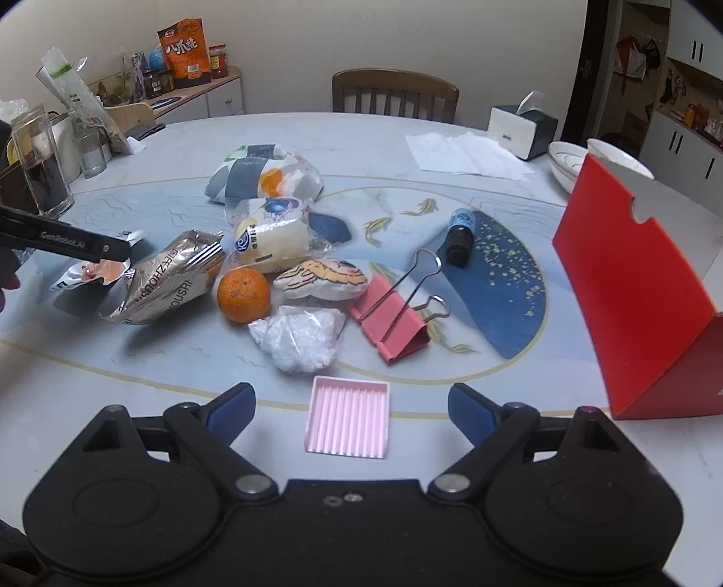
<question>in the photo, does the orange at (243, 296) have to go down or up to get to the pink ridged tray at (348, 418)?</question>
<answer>Down</answer>
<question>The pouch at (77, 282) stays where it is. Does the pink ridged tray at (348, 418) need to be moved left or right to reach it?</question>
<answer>Left</answer>
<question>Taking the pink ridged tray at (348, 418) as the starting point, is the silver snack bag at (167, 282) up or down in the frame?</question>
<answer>Up</answer>
